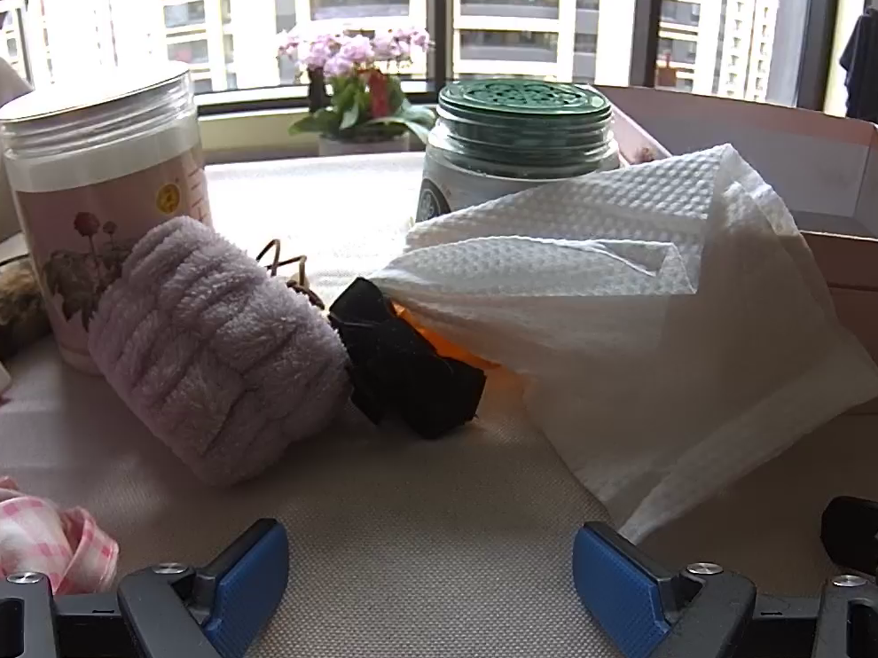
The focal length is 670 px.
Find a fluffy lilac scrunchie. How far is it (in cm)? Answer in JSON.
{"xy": [219, 356], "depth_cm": 17.5}
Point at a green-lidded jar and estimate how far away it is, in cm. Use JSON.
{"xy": [505, 135], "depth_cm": 22.1}
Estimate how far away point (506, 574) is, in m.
0.17
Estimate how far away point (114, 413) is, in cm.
21.7
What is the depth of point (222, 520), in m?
0.18
